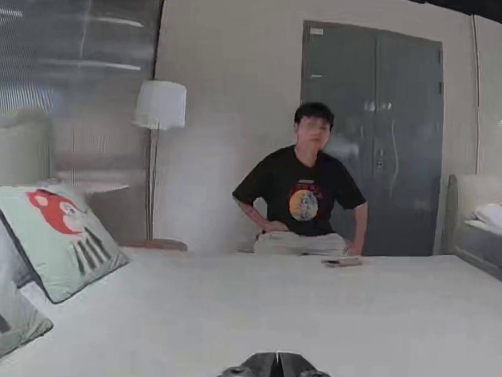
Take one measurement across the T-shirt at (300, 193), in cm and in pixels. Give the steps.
Real size ≈ 43.0 cm
Opposite edges: (283, 222), (326, 154)
Size in pixels = √((326 − 283)² + (222 − 154)²) = 80 px
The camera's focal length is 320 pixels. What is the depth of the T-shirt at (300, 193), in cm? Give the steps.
Depth = focal length × real size ÷ size in pixels = 320 × 43.0 ÷ 80 = 172.0 cm
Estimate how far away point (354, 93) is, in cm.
272.5
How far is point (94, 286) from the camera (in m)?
0.844
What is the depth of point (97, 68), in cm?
165.8
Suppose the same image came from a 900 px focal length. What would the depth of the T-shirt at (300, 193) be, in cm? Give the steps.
Depth = focal length × real size ÷ size in pixels = 900 × 43.0 ÷ 80 = 483.8 cm
